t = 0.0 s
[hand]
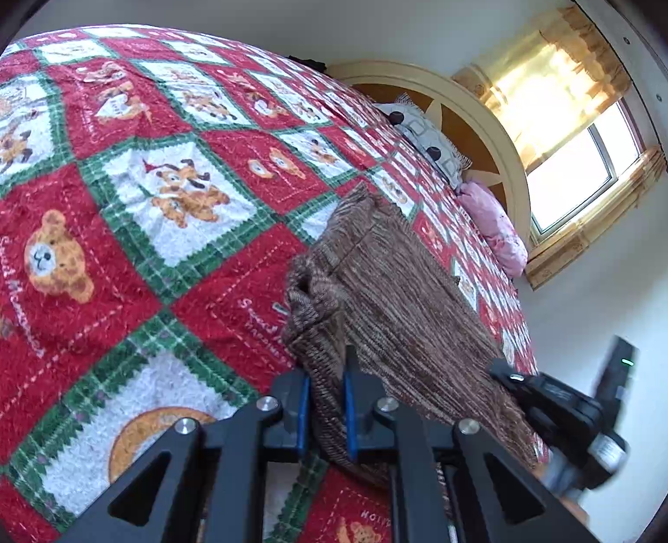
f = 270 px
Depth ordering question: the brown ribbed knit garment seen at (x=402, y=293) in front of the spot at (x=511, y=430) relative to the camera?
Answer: yes
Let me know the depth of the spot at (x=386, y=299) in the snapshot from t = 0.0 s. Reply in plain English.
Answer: The depth is 166mm.
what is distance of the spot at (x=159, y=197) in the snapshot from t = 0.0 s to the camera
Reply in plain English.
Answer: It's 106mm away.
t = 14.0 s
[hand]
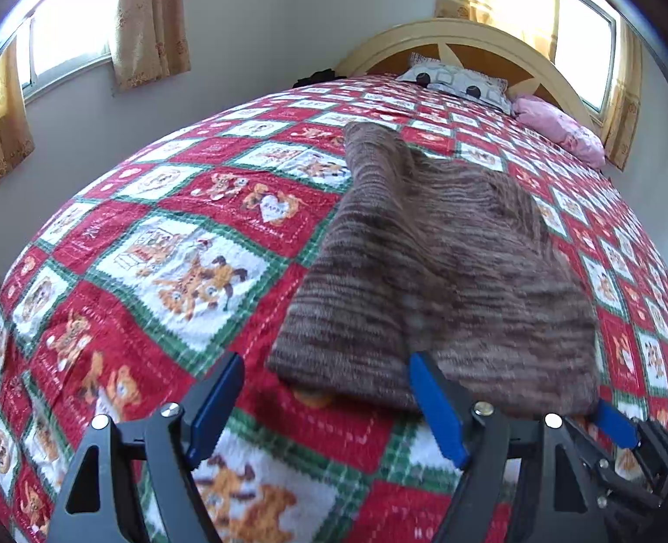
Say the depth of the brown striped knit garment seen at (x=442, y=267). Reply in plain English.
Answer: The camera is 139mm from the brown striped knit garment seen at (x=442, y=267).
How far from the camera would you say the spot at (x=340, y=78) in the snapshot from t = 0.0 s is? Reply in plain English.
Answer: Maybe 1404mm.
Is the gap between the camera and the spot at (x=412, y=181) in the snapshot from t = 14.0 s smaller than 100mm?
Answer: no
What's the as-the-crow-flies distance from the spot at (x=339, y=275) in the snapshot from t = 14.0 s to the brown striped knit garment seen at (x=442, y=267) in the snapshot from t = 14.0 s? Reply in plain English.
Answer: It's about 59mm.
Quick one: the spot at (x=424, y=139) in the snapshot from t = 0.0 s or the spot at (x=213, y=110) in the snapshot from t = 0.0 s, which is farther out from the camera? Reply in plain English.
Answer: The spot at (x=424, y=139) in the snapshot from t = 0.0 s, by depth.
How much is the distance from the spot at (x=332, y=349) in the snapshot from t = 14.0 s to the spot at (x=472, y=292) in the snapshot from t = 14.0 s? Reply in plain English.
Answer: Just about 85mm.
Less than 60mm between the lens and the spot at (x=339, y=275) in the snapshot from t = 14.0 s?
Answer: no
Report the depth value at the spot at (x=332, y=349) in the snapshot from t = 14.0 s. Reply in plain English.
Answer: It's 111mm away.
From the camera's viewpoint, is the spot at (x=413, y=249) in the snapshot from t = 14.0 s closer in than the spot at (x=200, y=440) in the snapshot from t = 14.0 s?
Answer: no
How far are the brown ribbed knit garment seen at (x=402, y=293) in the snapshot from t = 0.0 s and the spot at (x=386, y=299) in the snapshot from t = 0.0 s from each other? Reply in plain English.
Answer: Somewhere around 25mm.
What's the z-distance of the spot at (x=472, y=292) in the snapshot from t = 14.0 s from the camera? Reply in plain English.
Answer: Looks like 135mm.
